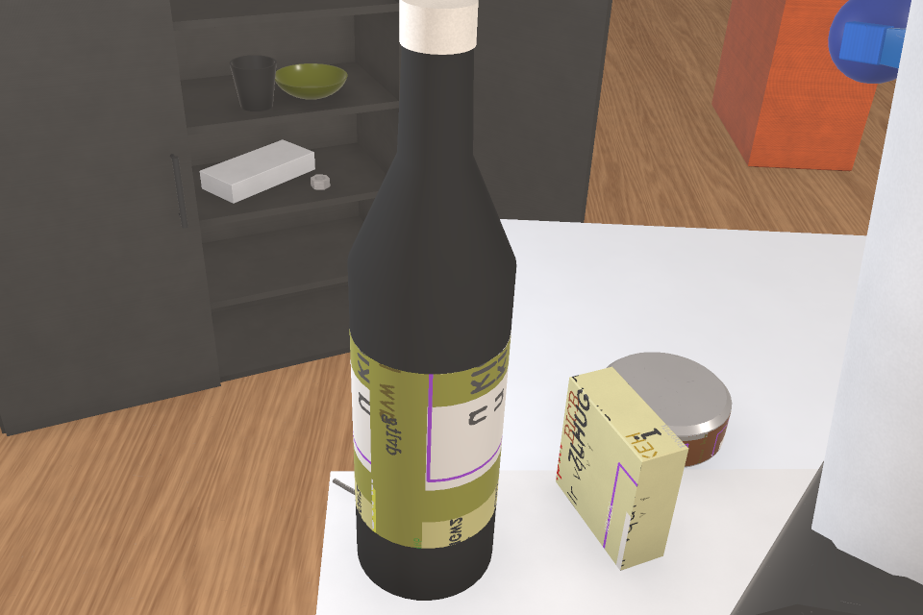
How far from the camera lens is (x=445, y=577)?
46.9cm

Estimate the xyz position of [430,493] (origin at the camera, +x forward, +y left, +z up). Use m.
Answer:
(0.434, 0.015, -0.089)

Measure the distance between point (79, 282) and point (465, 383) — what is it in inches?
51.93

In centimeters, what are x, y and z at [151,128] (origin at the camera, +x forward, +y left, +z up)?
(146.4, 50.2, 29.0)

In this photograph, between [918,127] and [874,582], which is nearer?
[918,127]

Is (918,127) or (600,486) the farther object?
(600,486)

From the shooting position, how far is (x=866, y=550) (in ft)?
0.771

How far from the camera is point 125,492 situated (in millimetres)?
1536

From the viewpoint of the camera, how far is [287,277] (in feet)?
5.849

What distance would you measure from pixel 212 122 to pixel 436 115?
4.149ft

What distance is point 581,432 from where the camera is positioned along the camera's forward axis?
1.673 ft

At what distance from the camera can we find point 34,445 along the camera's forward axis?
5.327 feet

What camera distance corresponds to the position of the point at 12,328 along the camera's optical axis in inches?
60.43

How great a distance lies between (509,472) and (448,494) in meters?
0.130

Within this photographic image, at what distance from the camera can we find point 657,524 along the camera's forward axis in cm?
48.9

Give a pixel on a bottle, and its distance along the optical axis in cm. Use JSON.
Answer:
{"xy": [430, 329], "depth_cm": 38.2}

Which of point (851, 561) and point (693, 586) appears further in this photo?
point (693, 586)

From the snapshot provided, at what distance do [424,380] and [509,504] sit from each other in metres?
0.171
